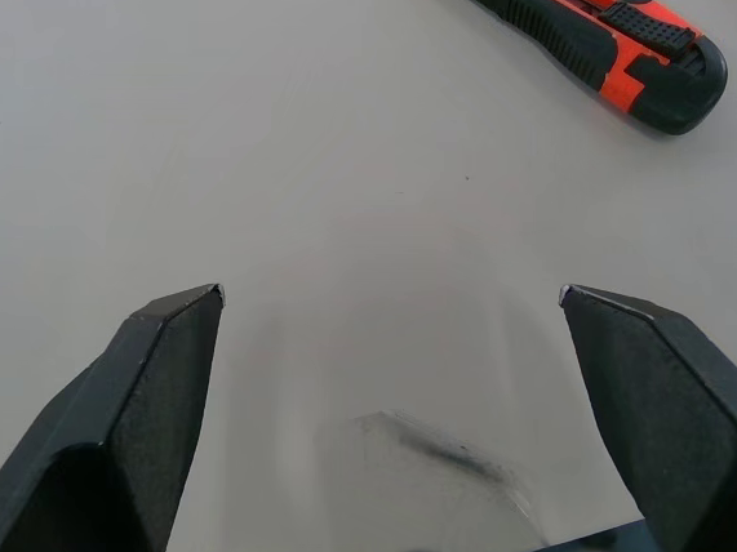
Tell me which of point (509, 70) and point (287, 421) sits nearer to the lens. Point (287, 421)
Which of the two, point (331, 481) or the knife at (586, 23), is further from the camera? The knife at (586, 23)
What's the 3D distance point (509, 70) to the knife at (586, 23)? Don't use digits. Twenty-nine millimetres
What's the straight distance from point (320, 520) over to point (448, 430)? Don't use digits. Forty-two millimetres
